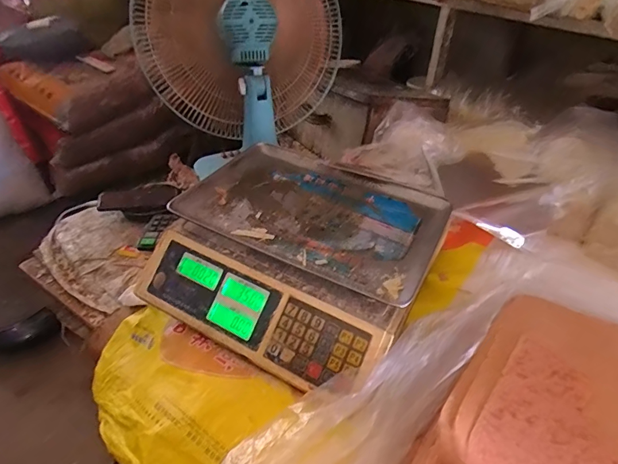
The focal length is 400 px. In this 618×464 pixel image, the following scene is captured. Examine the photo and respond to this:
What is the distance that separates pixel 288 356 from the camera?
456 mm

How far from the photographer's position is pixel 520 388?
40.7cm

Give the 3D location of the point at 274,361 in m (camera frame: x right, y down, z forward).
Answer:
(-0.040, 0.148, 0.461)

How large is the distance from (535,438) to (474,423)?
0.181 feet

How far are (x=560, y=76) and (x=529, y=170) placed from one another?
68.2 centimetres

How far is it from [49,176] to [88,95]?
1.138 feet

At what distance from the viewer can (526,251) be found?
0.617 metres

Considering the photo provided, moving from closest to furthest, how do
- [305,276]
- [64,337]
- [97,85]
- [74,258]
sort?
[305,276] → [74,258] → [64,337] → [97,85]

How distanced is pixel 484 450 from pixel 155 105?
1682mm

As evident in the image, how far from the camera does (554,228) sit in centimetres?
65.4

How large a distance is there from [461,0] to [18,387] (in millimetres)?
1402

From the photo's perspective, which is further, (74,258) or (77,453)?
(77,453)

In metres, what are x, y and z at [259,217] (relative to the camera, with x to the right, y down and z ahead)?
(-0.066, -0.020, 0.546)

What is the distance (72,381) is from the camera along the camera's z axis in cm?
98.5

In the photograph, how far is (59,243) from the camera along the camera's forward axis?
0.766m

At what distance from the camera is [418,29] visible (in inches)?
62.00

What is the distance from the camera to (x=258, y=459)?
36.1cm

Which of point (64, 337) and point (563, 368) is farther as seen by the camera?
point (64, 337)

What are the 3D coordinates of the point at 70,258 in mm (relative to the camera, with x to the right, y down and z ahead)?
(-435, 49, 738)

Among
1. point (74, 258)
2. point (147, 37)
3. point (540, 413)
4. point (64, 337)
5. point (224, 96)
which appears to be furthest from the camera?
point (224, 96)

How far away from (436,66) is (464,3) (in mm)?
154

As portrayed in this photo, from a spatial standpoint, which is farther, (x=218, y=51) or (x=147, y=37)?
(x=218, y=51)

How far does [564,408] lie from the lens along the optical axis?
1.279 feet
